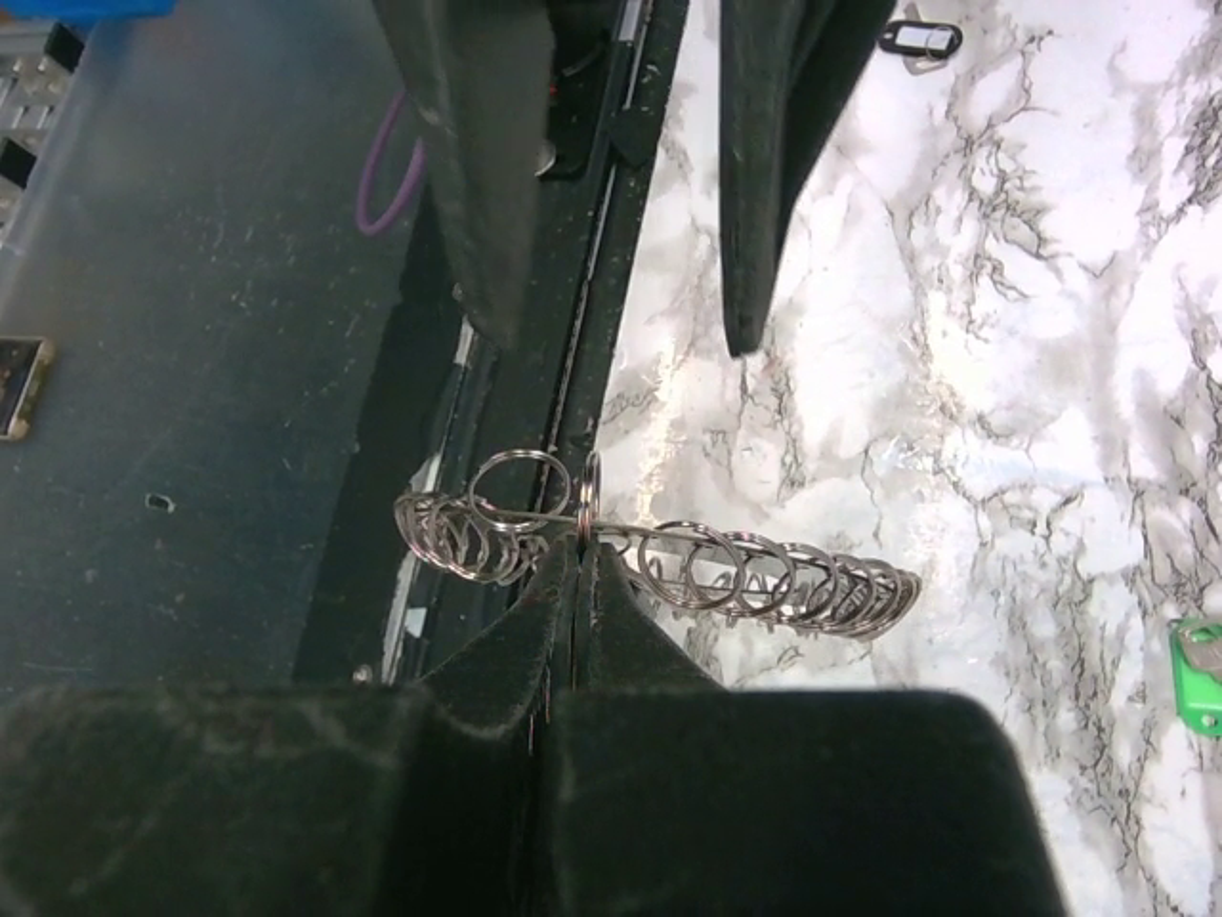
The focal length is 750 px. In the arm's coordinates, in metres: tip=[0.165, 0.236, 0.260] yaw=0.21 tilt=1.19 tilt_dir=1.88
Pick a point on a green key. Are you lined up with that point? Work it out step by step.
Green key: pixel (1190, 688)
Where the gripper would land if it went straight down: (717, 645)
Gap right in the image ≈ 0.205 m
Gap up in the image ≈ -0.024 m
Image right, in the arm's axes = (cos(yaw), sin(yaw)) = (cos(0.21), sin(0.21)) = (0.978, 0.208)
Image up, in the arm's axes = (-sin(yaw), cos(yaw)) = (-0.208, 0.978)
Move = gap right × image right + gap up × image up = 0.205 × (0.978, 0.208) + (-0.024) × (-0.208, 0.978) = (0.205, 0.019) m
Goal = tip + move = (0.165, 0.236) + (0.205, 0.019) = (0.370, 0.255) m
Distance to move = √(0.205² + 0.019²) = 0.206 m
Lined up (within 0.02 m)? 0.206 ≥ 0.02, so no
